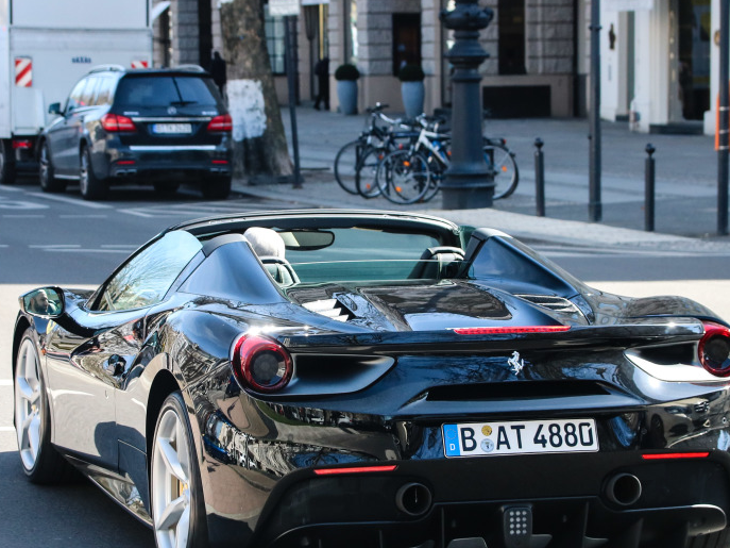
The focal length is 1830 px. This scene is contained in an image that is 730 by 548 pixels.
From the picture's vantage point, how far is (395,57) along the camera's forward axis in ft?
162

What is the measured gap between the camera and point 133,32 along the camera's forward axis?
95.7 ft

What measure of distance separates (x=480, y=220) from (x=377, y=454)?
614 inches

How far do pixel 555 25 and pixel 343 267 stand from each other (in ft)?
127

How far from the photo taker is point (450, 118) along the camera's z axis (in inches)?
1046

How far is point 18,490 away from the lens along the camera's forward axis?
294 inches

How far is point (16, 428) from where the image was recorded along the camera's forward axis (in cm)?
800

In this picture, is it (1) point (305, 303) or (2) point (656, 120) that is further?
(2) point (656, 120)

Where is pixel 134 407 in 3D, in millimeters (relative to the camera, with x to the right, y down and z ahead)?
(-778, 448, 6166)

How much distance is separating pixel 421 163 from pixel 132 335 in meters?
17.6

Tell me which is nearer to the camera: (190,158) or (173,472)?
(173,472)

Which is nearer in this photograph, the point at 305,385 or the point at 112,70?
the point at 305,385

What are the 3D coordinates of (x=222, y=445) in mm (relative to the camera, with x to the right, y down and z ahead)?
(-417, 501, 5353)

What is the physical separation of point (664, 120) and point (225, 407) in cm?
3221

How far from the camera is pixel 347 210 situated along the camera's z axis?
6.59 m

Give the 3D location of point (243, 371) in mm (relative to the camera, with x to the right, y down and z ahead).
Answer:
(-351, 283, 5300)

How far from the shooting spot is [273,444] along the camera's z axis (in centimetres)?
525

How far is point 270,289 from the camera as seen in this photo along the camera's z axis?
19.1ft

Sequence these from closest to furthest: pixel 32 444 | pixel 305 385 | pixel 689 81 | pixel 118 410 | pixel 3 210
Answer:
pixel 305 385 → pixel 118 410 → pixel 32 444 → pixel 3 210 → pixel 689 81

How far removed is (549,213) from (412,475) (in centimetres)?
1673

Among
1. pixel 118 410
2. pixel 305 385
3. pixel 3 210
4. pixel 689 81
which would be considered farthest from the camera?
pixel 689 81

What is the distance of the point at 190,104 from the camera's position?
980 inches

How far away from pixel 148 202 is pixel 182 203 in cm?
59
